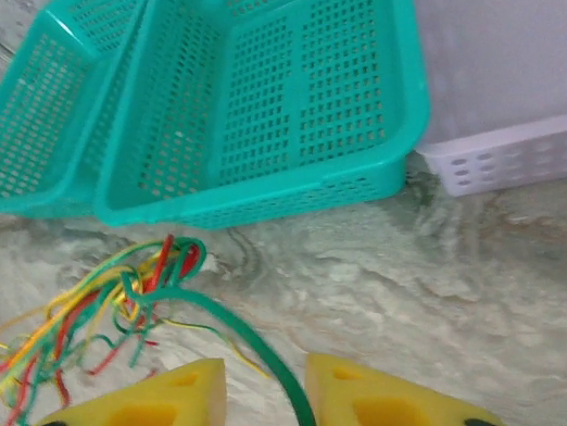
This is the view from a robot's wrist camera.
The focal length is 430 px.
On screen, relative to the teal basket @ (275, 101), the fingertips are lower.
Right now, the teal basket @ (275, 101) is 38 cm from the gripper tips.
